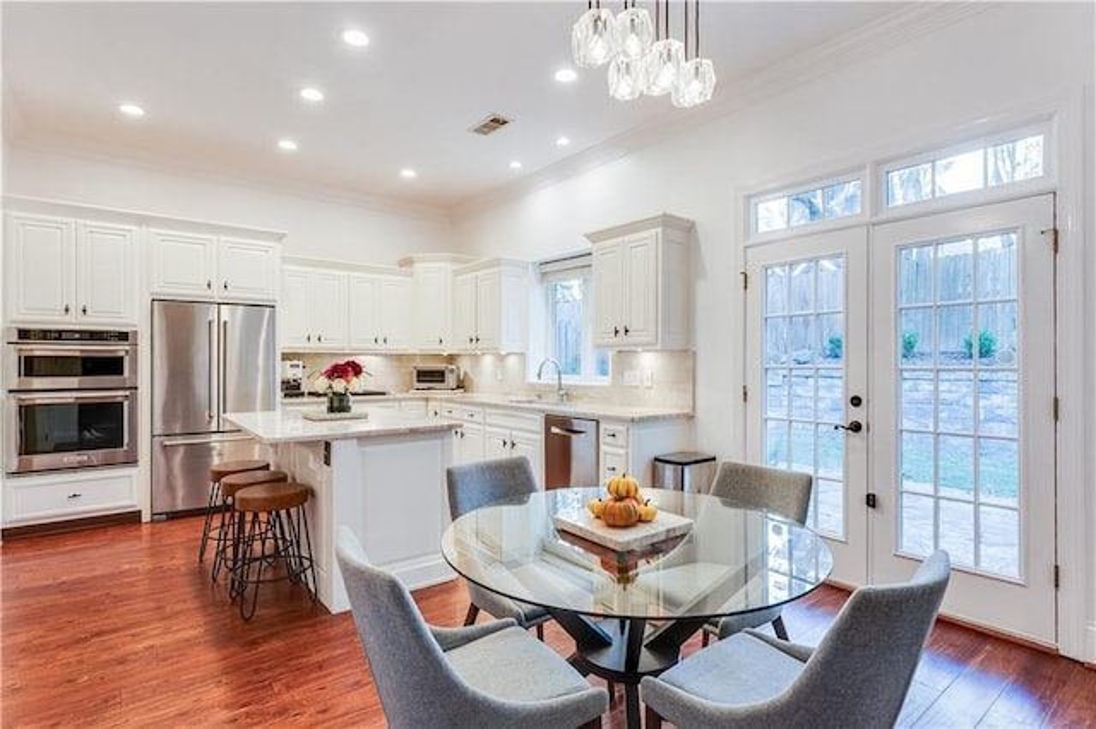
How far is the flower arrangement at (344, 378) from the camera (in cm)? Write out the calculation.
Opposite edges: (322, 375), (365, 375)
True size ≈ 27.5 cm
Size in the image = 365 − 322 = 43 px
Focal length ≈ 560 px
Depth = focal length × true size / size in the image = 560 × 27.5 / 43 = 358.1 cm
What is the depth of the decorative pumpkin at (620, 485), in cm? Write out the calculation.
Opposite edges: (605, 486), (639, 486)
True size ≈ 11.6 cm
Size in the image = 639 − 605 = 34 px
Depth = focal length × true size / size in the image = 560 × 11.6 / 34 = 191.1 cm
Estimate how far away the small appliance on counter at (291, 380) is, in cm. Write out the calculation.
Opposite edges: (293, 359), (293, 397)
True size ≈ 38.5 cm
Size in the image = 397 − 359 = 38 px
Depth = focal length × true size / size in the image = 560 × 38.5 / 38 = 567.4 cm
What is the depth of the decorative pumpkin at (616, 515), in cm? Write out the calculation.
Opposite edges: (599, 513), (639, 514)
True size ≈ 13.1 cm
Size in the image = √((639 − 599)² + (514 − 513)²) = 40 px
Depth = focal length × true size / size in the image = 560 × 13.1 / 40 = 183.4 cm
